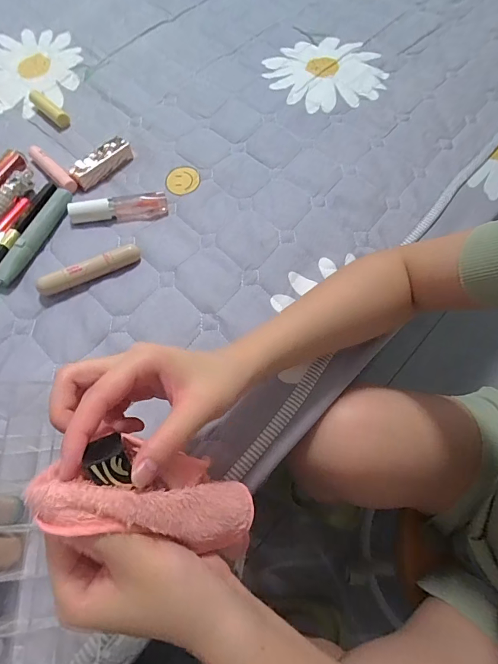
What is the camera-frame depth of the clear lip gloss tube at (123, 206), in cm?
43.3
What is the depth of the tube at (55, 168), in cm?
45.5
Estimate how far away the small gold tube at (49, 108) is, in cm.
50.8
